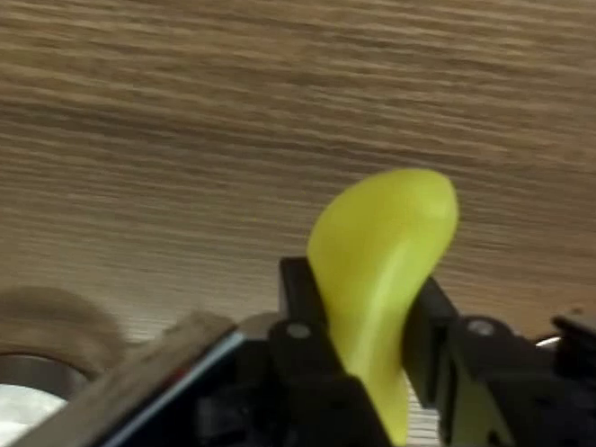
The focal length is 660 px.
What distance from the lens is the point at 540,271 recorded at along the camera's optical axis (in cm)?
29.5

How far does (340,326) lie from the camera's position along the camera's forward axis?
15.0 cm

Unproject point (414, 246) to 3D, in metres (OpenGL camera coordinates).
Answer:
(0.026, -0.005, -0.149)

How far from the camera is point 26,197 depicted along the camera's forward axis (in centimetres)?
25.9

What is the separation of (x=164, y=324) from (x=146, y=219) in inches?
2.14

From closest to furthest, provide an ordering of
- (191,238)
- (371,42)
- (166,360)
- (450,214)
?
(166,360) < (450,214) < (371,42) < (191,238)

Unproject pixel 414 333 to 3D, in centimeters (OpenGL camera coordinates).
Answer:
(2.6, -2.5, -15.0)

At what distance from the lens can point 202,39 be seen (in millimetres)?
246

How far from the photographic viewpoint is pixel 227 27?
0.245 meters

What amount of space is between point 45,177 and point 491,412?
20.7 centimetres

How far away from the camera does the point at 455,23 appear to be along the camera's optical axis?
246 millimetres

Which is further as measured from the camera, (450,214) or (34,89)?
(34,89)

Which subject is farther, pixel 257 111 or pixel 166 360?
pixel 257 111

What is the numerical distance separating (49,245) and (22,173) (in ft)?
0.107

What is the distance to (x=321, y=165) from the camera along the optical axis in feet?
0.871

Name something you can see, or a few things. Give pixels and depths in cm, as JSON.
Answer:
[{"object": "tabletop", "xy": [121, 60], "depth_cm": 24.7}]

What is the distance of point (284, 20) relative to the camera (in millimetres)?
244
